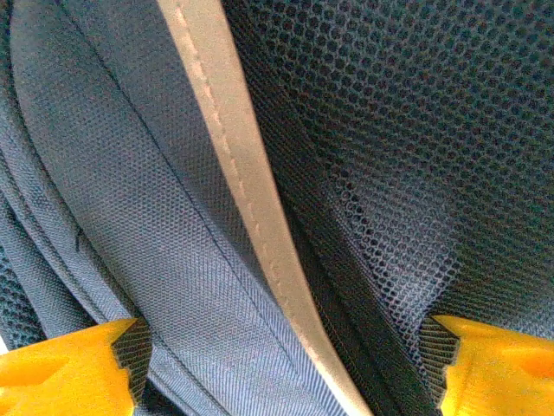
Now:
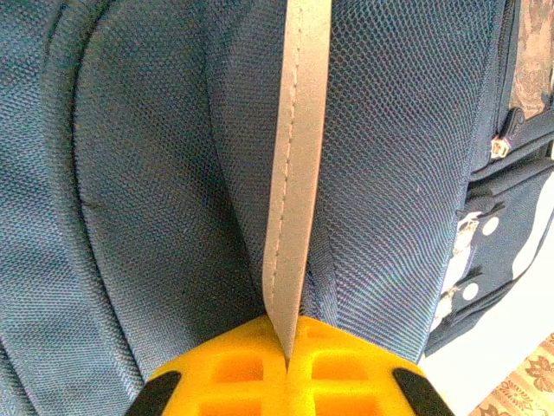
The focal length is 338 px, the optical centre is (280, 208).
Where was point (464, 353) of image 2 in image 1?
out of view
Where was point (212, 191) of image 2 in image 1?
moved
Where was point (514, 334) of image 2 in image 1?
out of view
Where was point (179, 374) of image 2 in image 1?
on the gripper
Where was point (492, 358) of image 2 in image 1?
out of view
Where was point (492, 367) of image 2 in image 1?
out of view
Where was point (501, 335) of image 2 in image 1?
out of view
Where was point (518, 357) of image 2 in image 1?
out of view
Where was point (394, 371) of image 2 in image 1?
on the gripper
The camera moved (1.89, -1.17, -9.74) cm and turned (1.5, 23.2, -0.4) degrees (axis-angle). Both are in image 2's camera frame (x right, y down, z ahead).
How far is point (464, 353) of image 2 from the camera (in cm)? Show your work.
Same point in image 1: out of view, so can't triangulate
Estimated depth ≈ 53.0 cm
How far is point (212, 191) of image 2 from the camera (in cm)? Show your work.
Same point in image 1: it moved, so can't triangulate
Estimated depth ≈ 8.7 cm
